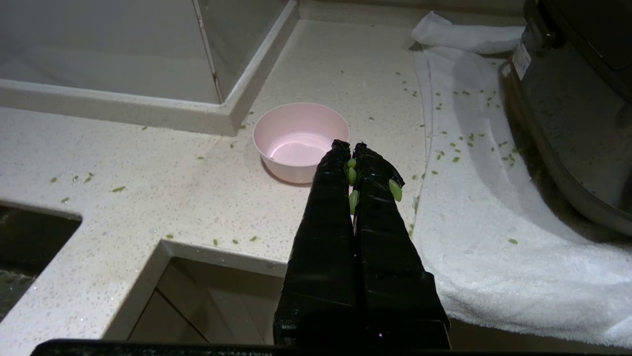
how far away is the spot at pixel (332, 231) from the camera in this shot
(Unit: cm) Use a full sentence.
Looking through the camera, the spot at pixel (332, 231) is about 9.4 centimetres away.
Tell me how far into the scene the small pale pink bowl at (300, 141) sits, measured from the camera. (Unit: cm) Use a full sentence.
The small pale pink bowl at (300, 141) appears at a camera distance of 45.2 centimetres.
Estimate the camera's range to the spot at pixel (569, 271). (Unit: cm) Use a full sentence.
Along the camera's viewing axis, the spot at pixel (569, 271) is 31.8 centimetres out.
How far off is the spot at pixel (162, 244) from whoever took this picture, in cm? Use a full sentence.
The range from the camera to the spot at pixel (162, 244) is 35.5 centimetres.
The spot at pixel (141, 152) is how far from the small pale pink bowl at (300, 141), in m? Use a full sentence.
The real-world distance between the small pale pink bowl at (300, 141) and the spot at pixel (141, 152) is approximately 0.216 metres.
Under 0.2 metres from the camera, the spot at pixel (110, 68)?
No
